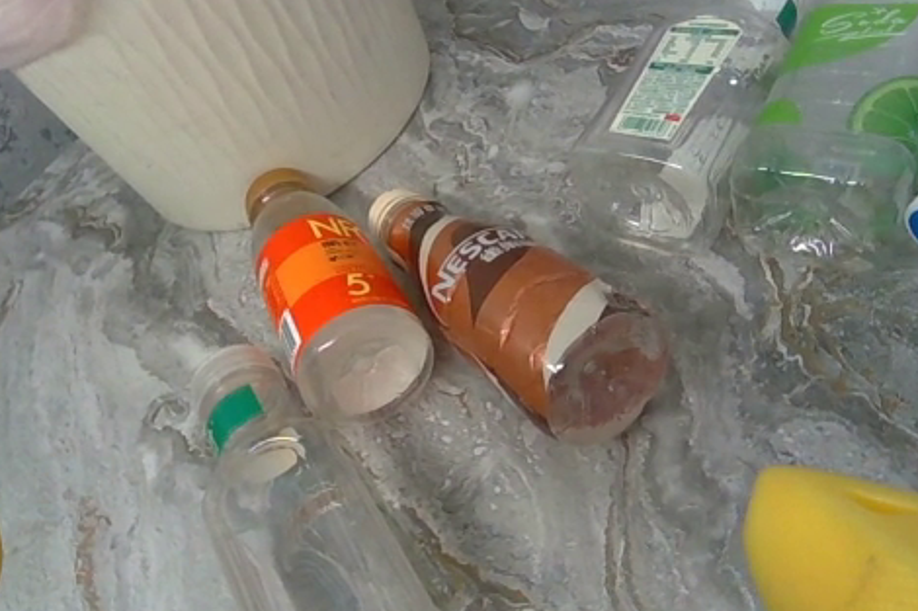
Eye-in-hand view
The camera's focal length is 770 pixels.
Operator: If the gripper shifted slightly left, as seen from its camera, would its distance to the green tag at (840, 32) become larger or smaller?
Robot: larger
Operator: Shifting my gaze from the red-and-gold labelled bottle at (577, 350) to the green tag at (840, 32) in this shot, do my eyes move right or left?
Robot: right
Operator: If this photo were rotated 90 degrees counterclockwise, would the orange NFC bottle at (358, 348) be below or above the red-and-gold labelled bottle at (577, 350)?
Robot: below
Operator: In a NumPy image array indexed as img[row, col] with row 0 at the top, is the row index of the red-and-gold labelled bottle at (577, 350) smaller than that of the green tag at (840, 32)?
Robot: no
